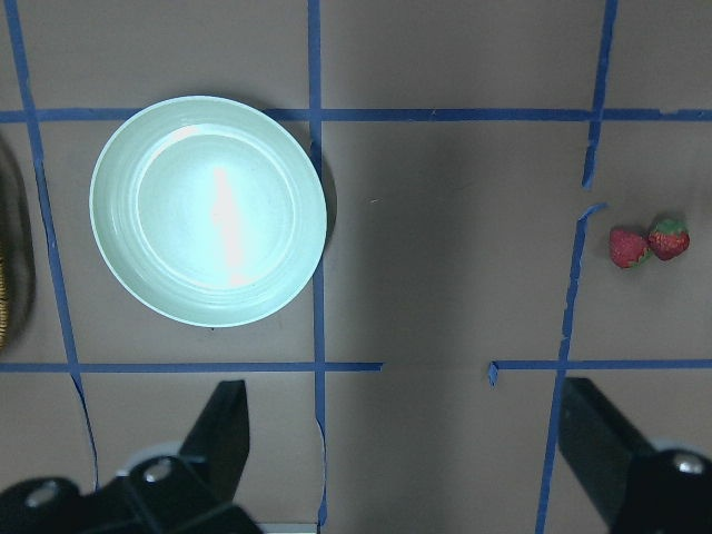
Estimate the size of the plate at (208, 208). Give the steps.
Real size ≈ 19.6 cm
Edges: (90, 211), (325, 211)
Size in the image = 325 − 90 = 235 px
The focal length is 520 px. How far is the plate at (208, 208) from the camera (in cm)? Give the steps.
Depth = focal length × real size ÷ size in the image = 520 × 19.6 ÷ 235 = 43.4 cm
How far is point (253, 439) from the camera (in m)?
0.533
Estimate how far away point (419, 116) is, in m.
0.440
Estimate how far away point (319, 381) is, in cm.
51.3
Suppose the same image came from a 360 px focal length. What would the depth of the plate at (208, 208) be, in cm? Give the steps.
Depth = focal length × real size ÷ size in the image = 360 × 19.6 ÷ 235 = 30.0 cm
